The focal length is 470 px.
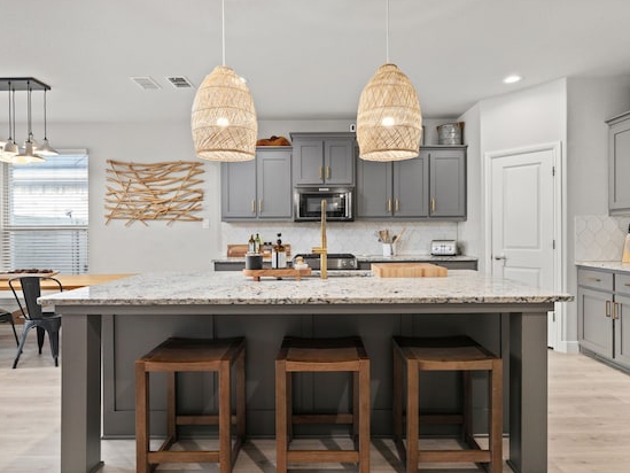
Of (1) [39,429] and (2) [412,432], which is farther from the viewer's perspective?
(1) [39,429]

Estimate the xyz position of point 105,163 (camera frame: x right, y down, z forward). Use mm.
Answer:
(-2679, -931, 6056)

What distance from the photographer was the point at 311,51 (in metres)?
3.79

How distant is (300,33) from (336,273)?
1.77m

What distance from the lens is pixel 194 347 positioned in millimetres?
2362

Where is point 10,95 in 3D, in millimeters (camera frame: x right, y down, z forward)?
(-3091, -1430, 4833)

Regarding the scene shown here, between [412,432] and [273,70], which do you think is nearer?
[412,432]

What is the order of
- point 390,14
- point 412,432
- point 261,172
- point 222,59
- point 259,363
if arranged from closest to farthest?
point 412,432 → point 259,363 → point 390,14 → point 222,59 → point 261,172

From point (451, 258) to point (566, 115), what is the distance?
6.06 feet

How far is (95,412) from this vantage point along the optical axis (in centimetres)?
229

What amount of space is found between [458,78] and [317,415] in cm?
338

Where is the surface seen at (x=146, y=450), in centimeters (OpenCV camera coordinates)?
(-77, 97, 215)

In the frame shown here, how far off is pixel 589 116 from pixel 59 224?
20.4 ft

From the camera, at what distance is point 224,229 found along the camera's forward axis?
6026mm

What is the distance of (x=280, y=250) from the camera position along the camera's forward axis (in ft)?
9.64

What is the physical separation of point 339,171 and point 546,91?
2.30 meters

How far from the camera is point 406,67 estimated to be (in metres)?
4.14

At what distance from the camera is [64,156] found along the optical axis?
6.10 m

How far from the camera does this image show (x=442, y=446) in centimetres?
255

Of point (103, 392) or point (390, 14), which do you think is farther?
point (390, 14)

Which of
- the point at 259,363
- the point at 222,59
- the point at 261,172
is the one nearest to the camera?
the point at 259,363

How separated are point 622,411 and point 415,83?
3204mm

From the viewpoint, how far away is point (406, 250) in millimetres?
5978
